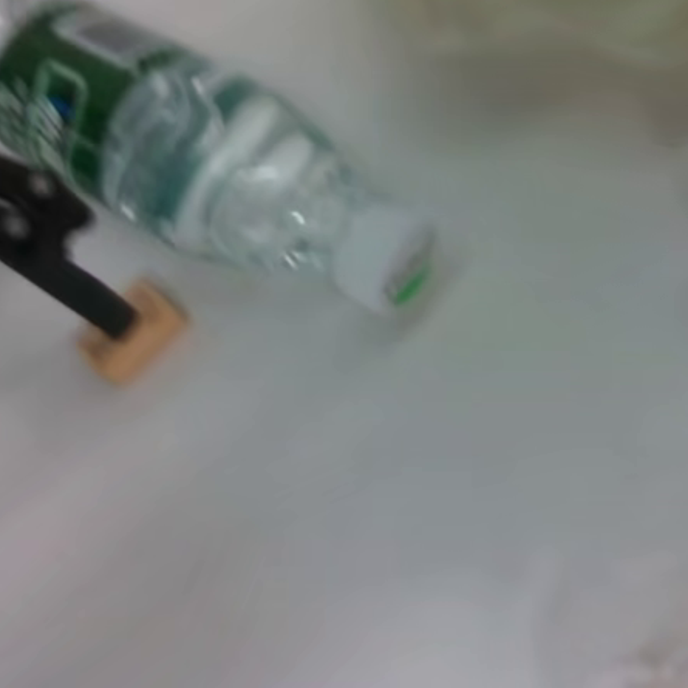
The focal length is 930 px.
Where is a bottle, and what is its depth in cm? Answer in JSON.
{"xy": [167, 138], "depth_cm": 28.0}
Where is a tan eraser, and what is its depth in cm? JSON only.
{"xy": [122, 359], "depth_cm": 30.4}
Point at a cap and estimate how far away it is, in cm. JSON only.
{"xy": [381, 266], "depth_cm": 26.8}
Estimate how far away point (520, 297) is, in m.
0.300
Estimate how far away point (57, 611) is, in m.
0.288
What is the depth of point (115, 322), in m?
0.285
